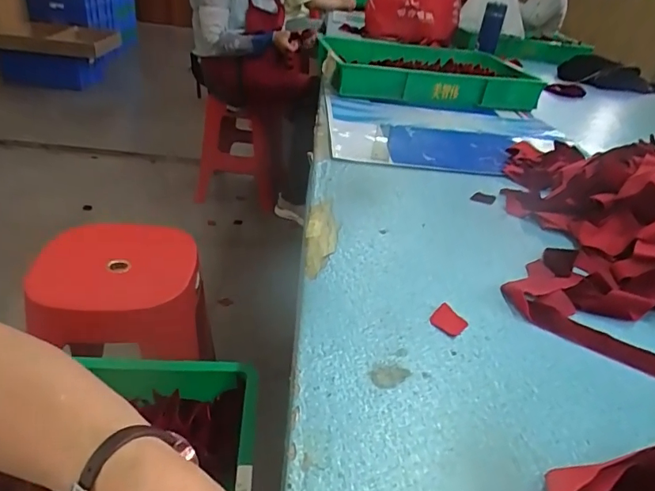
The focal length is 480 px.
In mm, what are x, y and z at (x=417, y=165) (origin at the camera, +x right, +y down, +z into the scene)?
(158, -140, 842)

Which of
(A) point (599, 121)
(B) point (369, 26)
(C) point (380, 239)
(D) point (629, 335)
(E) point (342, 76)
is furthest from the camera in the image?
(B) point (369, 26)

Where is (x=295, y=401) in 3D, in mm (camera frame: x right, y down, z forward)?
(-25, 122, 373)

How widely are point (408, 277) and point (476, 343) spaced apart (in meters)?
0.115

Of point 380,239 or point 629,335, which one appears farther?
point 380,239

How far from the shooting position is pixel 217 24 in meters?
1.707

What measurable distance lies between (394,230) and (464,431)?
0.311 metres

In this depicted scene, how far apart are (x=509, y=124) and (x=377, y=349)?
889 millimetres

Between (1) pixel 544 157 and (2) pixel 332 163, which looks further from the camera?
(1) pixel 544 157

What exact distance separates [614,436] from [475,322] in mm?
149

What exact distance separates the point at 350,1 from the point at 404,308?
2513 millimetres

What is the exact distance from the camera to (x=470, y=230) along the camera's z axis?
65.7 cm

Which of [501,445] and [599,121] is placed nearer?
[501,445]

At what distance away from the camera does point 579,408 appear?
0.402 m

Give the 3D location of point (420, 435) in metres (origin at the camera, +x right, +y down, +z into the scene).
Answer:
(0.070, 0.144, 0.360)

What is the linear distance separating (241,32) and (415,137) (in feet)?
3.583

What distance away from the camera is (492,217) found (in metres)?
0.706

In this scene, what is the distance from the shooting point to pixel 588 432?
38.0 cm

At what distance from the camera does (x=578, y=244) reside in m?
0.639

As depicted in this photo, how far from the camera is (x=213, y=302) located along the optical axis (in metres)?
1.579

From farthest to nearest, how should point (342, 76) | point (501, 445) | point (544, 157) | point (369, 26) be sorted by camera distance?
point (369, 26) > point (342, 76) > point (544, 157) > point (501, 445)

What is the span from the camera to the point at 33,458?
0.215m

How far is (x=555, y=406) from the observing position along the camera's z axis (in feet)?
1.321
